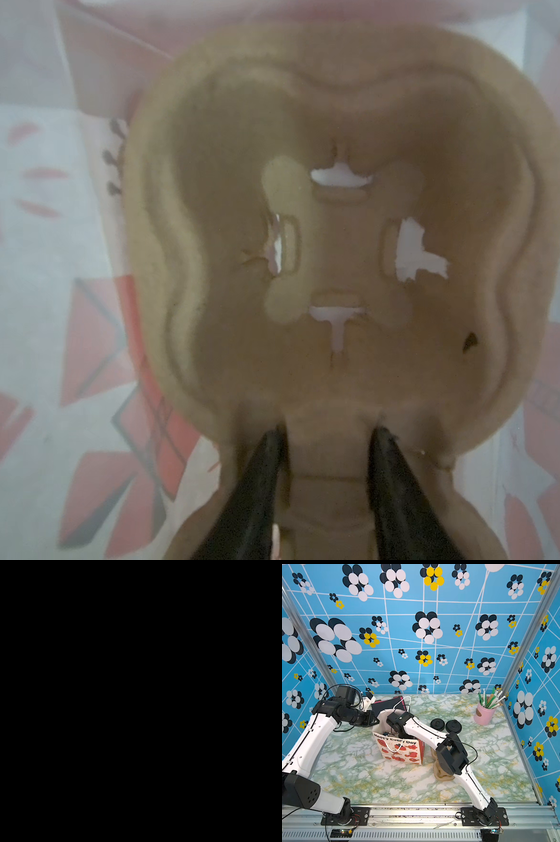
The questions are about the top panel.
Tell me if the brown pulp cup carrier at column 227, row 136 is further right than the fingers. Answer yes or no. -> no
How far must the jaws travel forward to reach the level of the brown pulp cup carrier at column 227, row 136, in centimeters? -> 3.0 centimeters
